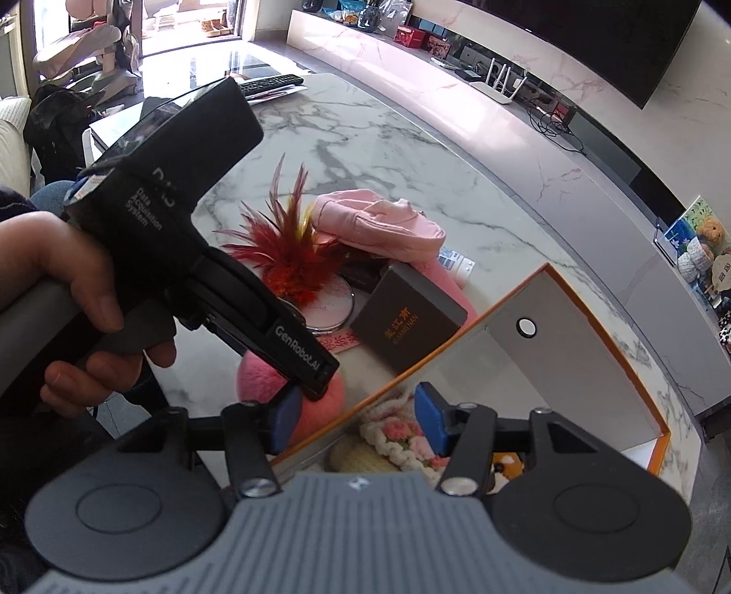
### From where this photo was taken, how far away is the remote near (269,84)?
55.8cm

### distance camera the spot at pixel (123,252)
10.3cm

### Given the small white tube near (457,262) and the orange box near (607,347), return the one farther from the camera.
The small white tube

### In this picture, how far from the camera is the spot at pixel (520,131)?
120.4cm

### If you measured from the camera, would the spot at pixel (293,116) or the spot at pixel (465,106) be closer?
The spot at pixel (293,116)

